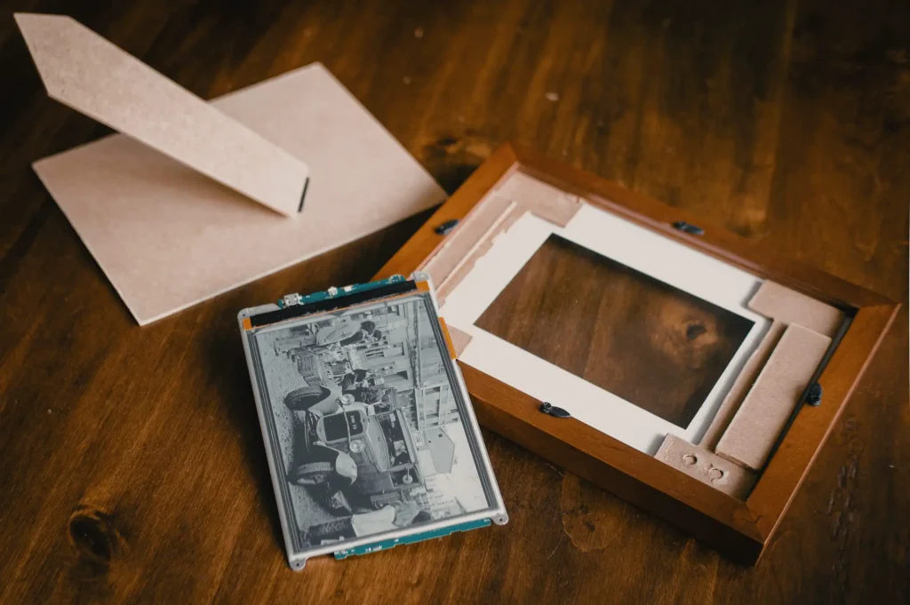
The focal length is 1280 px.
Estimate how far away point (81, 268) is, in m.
0.766
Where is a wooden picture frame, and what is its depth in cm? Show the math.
Pixel: (628, 460)
Opposite edges: (443, 205), (810, 464)
Apparent span = sqrt((810 - 443)^2 + (464 - 205)^2) = 449 px
Physical span ≈ 23.5 cm
Depth = focal length * physical span / apparent span = 1280 * 23.5 / 449 = 67.0 cm
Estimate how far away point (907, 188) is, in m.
0.822
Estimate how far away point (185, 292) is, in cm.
75.5
